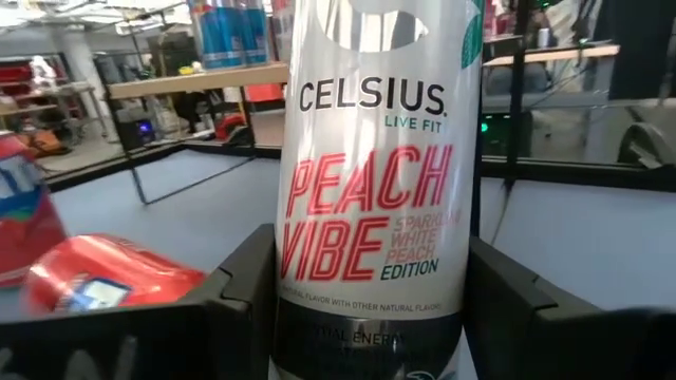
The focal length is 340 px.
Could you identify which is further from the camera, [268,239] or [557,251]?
[557,251]

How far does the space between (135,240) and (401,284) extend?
1.196ft

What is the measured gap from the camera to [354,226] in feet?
0.240

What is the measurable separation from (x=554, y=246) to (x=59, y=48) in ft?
16.094

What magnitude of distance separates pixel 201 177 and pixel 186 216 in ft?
0.463

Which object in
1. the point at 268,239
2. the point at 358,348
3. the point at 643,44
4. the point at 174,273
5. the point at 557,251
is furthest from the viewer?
the point at 643,44

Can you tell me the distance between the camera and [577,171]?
0.352 m

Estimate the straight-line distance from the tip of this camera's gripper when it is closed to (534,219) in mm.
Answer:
233

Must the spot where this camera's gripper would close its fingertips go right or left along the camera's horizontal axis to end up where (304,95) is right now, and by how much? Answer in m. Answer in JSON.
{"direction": "left", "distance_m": 0.019}

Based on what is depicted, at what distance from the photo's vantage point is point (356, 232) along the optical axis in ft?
0.240

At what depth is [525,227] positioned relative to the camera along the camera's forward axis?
0.900ft

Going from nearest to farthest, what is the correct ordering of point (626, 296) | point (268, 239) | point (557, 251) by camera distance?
1. point (268, 239)
2. point (626, 296)
3. point (557, 251)

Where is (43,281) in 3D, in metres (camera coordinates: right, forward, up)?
(-0.152, 0.174, -0.046)

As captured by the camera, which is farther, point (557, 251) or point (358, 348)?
point (557, 251)

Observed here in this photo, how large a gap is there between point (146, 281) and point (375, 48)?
137 millimetres

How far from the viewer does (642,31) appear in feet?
6.790

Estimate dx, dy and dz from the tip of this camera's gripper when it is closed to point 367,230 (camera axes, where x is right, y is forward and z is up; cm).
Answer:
(-0.5, -3.6, 1.0)

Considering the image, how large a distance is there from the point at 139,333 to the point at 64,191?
0.685 m

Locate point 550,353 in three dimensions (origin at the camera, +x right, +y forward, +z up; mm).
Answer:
(38, 62, -29)

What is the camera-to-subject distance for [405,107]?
0.074 metres

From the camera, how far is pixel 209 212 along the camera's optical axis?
398 millimetres

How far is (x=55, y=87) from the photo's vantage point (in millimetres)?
3657

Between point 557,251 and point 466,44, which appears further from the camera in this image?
point 557,251

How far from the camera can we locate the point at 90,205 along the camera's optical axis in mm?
483

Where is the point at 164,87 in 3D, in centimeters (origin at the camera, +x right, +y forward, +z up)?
(-17.1, 33.0, 10.2)

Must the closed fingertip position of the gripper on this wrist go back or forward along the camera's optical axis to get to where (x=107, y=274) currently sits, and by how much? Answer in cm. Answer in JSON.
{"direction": "forward", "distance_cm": 4.6}

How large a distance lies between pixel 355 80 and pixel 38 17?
16.260 ft
